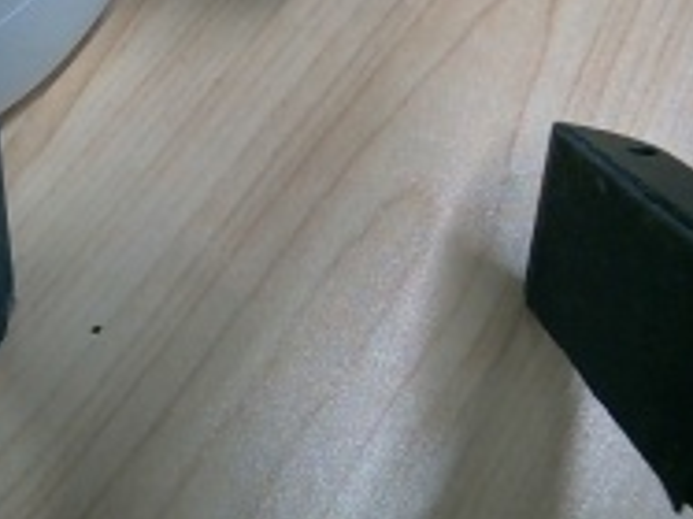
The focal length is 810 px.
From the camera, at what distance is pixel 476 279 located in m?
0.111

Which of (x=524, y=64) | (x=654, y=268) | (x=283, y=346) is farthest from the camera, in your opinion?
(x=524, y=64)

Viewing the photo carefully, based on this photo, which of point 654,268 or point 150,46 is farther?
point 150,46

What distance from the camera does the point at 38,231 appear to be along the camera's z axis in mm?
103

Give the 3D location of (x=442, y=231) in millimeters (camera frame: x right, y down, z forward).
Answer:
(13, -4, 113)

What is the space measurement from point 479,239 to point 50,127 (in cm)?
6.2

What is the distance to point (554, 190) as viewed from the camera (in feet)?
0.313

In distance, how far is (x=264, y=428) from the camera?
0.099 meters

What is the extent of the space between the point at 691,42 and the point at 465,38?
3.5 cm

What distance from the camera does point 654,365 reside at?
82 mm

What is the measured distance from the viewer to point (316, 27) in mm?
122

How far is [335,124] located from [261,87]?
12 millimetres

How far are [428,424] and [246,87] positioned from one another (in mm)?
53

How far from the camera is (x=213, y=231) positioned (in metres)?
0.107

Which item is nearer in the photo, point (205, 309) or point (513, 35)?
point (205, 309)

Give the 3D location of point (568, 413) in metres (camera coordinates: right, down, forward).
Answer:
(0.027, 0.019, 0.106)

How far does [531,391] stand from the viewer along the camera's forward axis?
10.6cm

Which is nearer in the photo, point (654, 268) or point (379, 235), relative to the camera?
point (654, 268)

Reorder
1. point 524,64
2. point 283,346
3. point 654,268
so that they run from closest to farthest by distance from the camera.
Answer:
point 654,268 < point 283,346 < point 524,64

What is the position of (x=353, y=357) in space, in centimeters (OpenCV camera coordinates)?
(0.1, 1.2, 10.4)

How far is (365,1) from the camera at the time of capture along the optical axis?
0.411ft

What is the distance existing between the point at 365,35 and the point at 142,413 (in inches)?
2.56

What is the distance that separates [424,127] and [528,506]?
5.2cm
